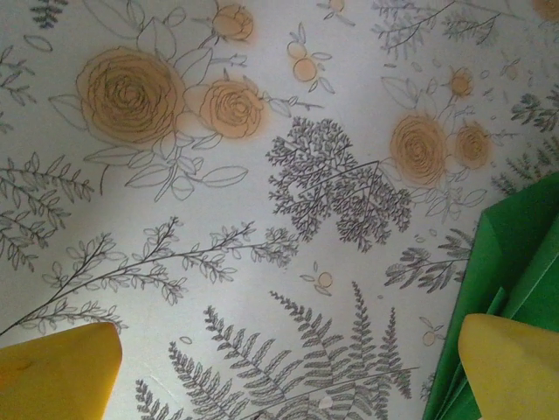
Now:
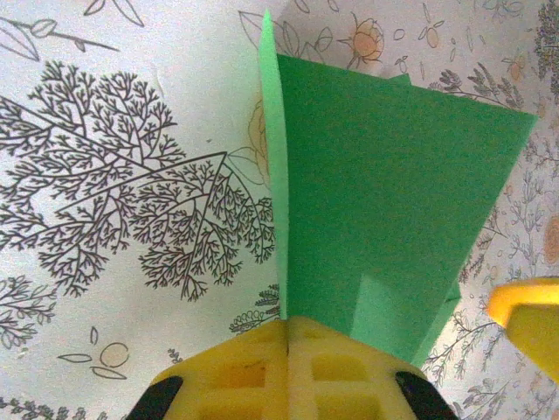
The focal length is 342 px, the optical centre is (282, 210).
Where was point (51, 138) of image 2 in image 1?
[296, 155]
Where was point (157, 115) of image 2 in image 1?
[342, 141]
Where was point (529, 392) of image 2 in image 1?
out of view
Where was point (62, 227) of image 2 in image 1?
[301, 203]
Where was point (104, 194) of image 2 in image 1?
[319, 185]
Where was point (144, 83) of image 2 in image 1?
[336, 123]
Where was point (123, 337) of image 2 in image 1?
[329, 269]
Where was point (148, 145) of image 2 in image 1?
[339, 158]
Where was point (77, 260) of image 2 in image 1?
[307, 221]
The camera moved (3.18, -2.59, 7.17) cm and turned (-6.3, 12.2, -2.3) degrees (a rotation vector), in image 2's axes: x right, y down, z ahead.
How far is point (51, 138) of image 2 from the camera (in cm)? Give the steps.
Same point in image 1: (296, 155)
Lens distortion: small
With the camera's turn undone = (296, 155) rotated by (6.3, -12.2, 2.3) degrees = (225, 114)
Parallax in x = 225 - 51 = 174 px
Pixels from centre = 225 - 282 = -57 px
Depth = (focal length * move right - pixels from centre * move ahead) / parallax = (342 * 3.18 - (-57) * 7.17) / 174 = (1087.56 - (-408.69)) / 174 = 1496.25 / 174 = 8.6 cm
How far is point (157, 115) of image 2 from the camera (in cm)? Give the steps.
Same point in image 1: (342, 141)
Lens distortion: small
With the camera's turn undone = (342, 141) rotated by (6.3, -12.2, 2.3) degrees = (273, 103)
Parallax in x = 273 - 157 = 116 px
Pixels from centre = 273 - 282 = -9 px
Depth = (focal length * move right - pixels from centre * move ahead) / parallax = (342 * 3.18 - (-9) * 7.17) / 116 = (1087.56 - (-64.53)) / 116 = 1152.09 / 116 = 9.9 cm
